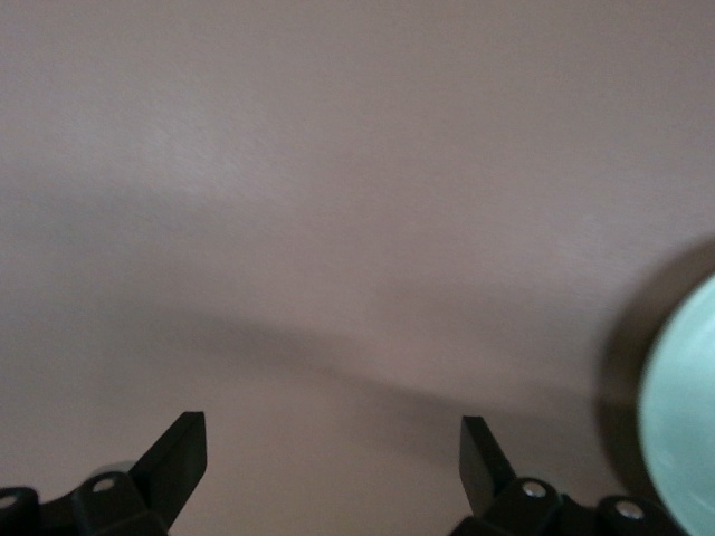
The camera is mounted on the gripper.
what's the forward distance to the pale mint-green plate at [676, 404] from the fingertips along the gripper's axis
About 3.1 in
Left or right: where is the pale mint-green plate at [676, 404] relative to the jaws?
Right
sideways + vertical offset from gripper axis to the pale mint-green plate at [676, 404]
Right: 7.5 in, then down: 0.8 in
